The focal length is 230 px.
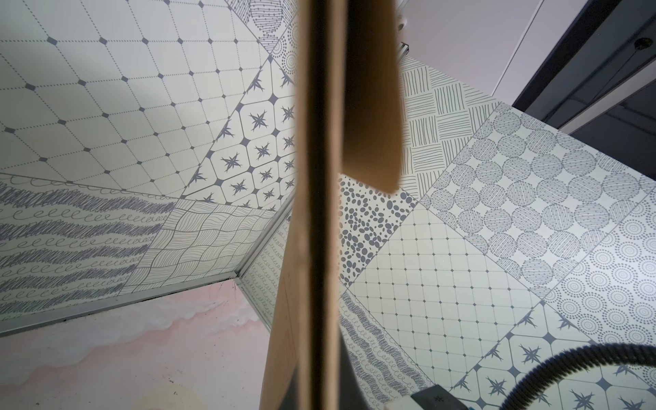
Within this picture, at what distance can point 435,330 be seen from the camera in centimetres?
63.4

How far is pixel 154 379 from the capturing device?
0.449 meters

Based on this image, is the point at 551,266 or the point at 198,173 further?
the point at 551,266

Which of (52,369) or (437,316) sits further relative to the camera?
(437,316)

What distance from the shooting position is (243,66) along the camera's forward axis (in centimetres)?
42.6

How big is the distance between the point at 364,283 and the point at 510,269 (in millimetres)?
380

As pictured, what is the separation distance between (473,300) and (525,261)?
155 millimetres

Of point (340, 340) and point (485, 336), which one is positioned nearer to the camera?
point (340, 340)

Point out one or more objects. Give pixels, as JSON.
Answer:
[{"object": "bag", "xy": [316, 213]}]

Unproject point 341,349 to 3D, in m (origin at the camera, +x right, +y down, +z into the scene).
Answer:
(0.006, 0.046, 0.075)

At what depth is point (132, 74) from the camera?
317 millimetres

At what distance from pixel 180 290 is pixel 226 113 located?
1.608 ft

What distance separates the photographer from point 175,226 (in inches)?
20.97

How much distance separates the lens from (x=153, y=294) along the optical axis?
0.586m

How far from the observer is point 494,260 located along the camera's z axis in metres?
0.598

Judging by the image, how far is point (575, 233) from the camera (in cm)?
54.4

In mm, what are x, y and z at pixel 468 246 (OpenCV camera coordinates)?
(394, 119, 624)

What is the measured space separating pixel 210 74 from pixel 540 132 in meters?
0.775
